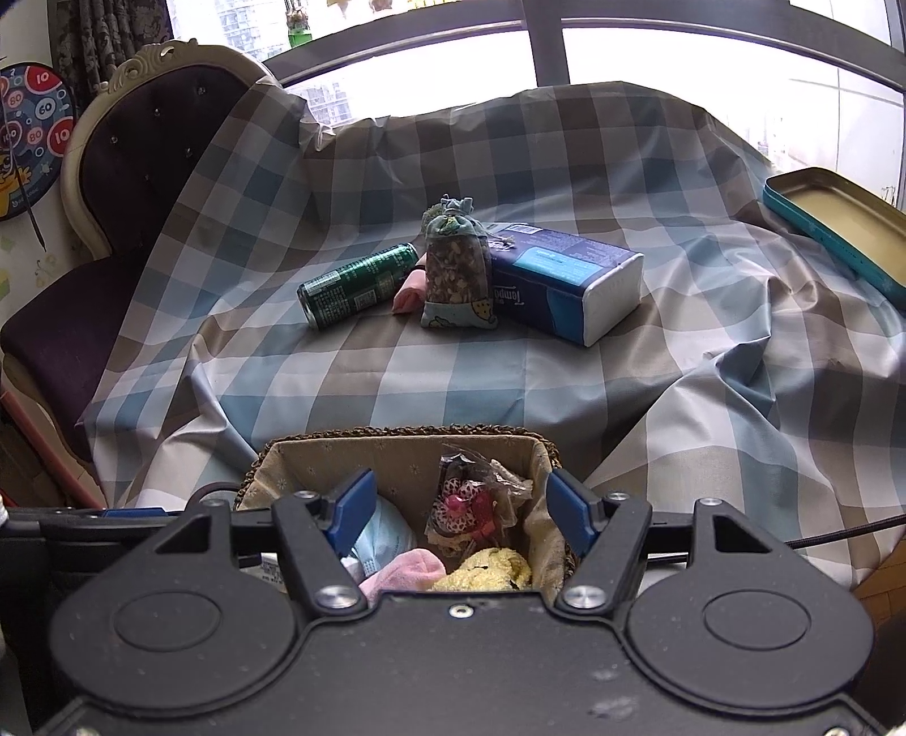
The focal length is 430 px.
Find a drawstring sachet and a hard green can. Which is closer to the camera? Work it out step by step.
Drawstring sachet: pixel (456, 272), depth ≈ 37.9 cm
Hard green can: pixel (357, 286), depth ≈ 44.6 cm
Comparison: 37.9 < 44.6
Answer: drawstring sachet
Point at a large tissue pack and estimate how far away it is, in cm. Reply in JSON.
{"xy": [567, 281], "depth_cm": 32.8}
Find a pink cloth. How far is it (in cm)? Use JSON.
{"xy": [405, 569], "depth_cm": 22.8}
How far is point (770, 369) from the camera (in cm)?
28.9
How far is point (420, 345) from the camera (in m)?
0.396
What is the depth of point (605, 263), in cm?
34.0
